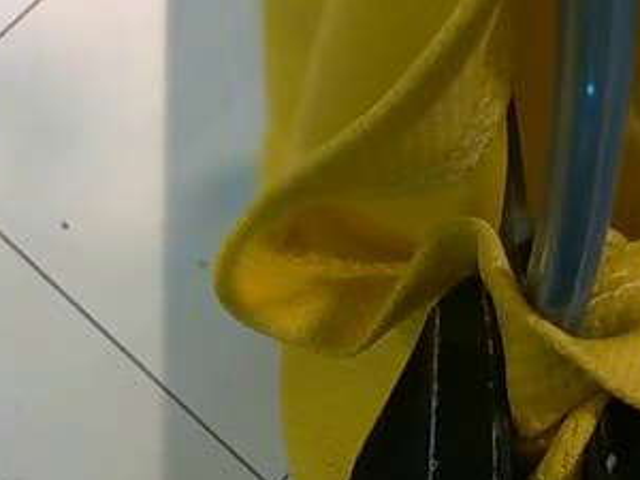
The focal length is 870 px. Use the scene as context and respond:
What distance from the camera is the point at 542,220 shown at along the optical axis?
0.075m

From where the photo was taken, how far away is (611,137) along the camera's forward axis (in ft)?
0.226

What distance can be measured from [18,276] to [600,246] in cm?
81.9

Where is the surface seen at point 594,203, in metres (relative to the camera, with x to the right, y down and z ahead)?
(0.023, -0.003, 0.072)

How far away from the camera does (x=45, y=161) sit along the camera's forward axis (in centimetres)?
84.3

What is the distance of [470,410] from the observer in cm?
7.2

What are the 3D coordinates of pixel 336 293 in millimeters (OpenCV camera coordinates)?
(2, 6, 107)

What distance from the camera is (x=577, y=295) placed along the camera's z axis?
2.96 inches

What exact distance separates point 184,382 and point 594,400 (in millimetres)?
755

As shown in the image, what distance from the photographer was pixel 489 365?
0.244 ft

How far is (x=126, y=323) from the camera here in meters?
0.816

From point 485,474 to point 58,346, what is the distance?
2.631ft

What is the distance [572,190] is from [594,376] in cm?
1.6

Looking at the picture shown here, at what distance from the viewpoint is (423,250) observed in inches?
3.54

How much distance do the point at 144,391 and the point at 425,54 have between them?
2.527 feet

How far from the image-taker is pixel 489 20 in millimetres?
70

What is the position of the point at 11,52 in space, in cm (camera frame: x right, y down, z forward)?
(-29.2, -18.1, 85.9)

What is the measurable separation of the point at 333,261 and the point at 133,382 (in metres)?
0.738
